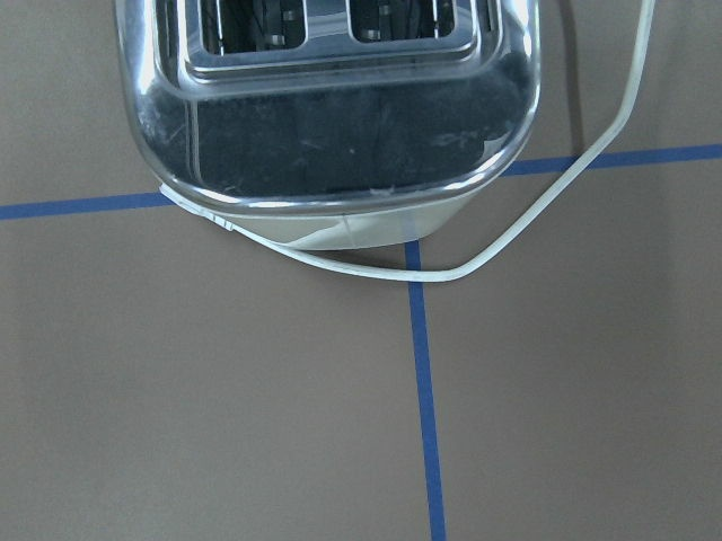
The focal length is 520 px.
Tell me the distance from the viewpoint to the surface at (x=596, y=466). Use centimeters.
35.3 centimeters or so.
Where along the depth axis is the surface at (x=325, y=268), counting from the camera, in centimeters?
Close to 35.3 centimeters.
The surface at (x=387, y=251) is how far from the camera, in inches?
Roughly 14.2 inches from the viewpoint.
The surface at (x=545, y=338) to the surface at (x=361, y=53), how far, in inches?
I'd say 9.7 inches.
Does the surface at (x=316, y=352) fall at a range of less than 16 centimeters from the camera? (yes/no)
No
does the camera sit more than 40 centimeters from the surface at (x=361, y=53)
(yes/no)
No
